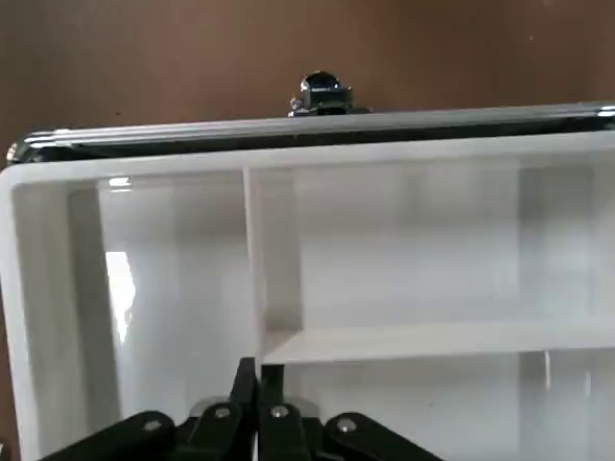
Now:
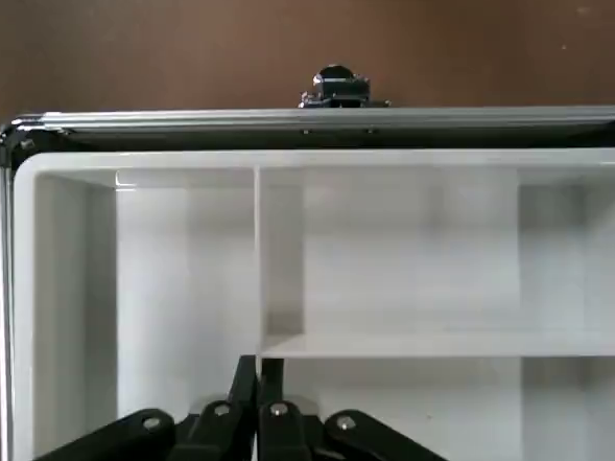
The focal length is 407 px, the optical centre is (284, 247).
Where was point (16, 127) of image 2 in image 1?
[29, 144]
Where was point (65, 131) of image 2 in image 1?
[74, 146]
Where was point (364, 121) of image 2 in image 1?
[351, 133]
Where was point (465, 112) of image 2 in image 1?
[441, 121]
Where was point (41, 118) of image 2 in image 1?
[52, 136]
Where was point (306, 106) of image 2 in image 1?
[294, 114]
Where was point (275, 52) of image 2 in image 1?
[262, 55]
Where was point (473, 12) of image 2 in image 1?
[449, 10]
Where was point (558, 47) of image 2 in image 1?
[528, 43]
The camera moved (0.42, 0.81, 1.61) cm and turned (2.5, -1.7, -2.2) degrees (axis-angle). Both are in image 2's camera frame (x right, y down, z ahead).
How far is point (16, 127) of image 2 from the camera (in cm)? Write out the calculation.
Match in image 1: (29, 144)
Lens distortion: small
With the camera's turn undone = (29, 144) rotated by (-2.5, 1.7, 2.2) degrees = (52, 155)
Shift in x = 52 - 16 = 36 px
Pixels from centre = 52 - 284 = -232 px
Depth = (focal length * move right - pixels from centre * move ahead) / shift = (407 * 0.42 - (-232) * 1.61) / 36 = (170.94 - (-373.52)) / 36 = 544.46 / 36 = 15.1 cm
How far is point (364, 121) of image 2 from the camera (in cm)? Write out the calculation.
Match in image 1: (351, 133)
Lens distortion: small
With the camera's turn undone = (351, 133) rotated by (-2.5, 1.7, 2.2) degrees = (367, 154)
Shift in y = 154 - 121 = 33 px
Pixels from centre = 154 - 247 = -93 px
Depth = (focal length * move down - pixels from centre * move ahead) / shift = (407 * 0.81 - (-93) * 1.61) / 33 = (329.67 - (-149.73)) / 33 = 479.4 / 33 = 14.5 cm
